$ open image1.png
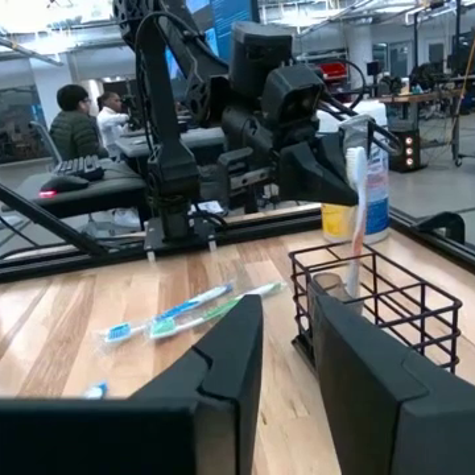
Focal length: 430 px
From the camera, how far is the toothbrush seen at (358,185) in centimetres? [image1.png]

37.7 centimetres.

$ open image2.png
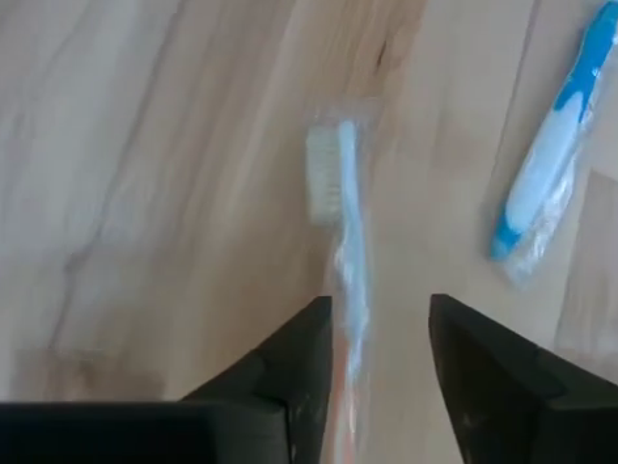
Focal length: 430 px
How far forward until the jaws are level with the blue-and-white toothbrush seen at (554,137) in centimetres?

6.5 centimetres.

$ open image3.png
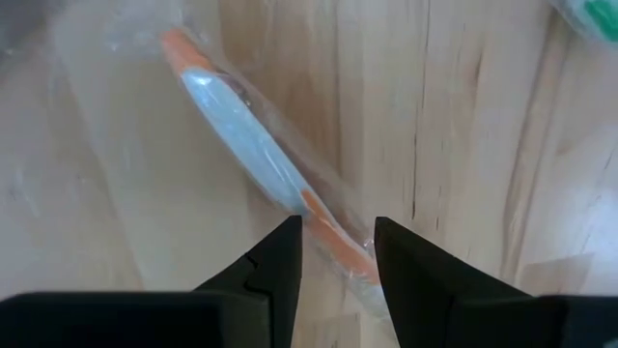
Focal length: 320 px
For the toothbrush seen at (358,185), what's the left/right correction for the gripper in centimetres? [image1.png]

8.6 centimetres right.

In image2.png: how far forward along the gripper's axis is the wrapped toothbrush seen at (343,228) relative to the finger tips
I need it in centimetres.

3.5 centimetres.

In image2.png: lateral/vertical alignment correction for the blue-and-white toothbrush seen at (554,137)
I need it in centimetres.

6.8 centimetres right; 3.5 centimetres up.

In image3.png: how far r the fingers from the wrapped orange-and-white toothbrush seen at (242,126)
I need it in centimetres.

4.8 centimetres.

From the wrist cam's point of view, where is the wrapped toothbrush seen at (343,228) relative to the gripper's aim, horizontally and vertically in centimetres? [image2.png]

1.1 centimetres left; 0.9 centimetres up.

